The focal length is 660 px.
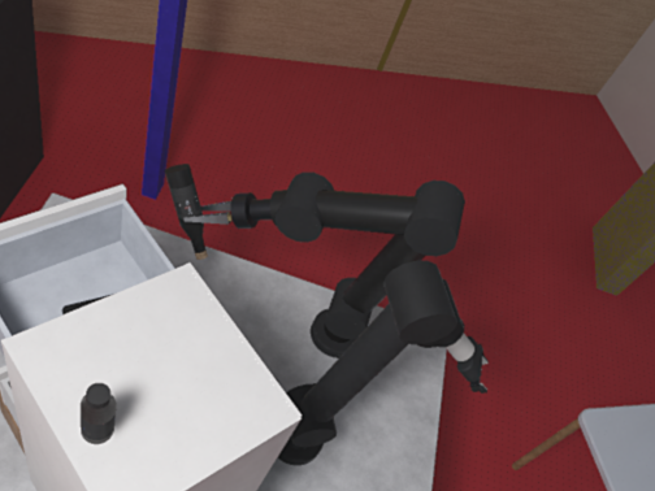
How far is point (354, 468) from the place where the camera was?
157.3cm

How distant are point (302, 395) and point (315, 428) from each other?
0.268 ft

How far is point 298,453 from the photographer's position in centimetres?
151.8

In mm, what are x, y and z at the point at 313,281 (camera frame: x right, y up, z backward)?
(-57, -149, -2746)

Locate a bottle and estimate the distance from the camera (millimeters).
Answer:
(187,205), 1563 millimeters

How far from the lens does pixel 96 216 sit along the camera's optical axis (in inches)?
45.47

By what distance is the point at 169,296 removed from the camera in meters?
1.043

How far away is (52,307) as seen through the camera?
3.699 ft

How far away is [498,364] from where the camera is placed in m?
2.753

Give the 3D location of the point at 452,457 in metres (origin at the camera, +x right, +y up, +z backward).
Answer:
(0.464, -0.787, -2.418)

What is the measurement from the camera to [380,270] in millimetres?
1514

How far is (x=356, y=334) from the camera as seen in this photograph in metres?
1.667
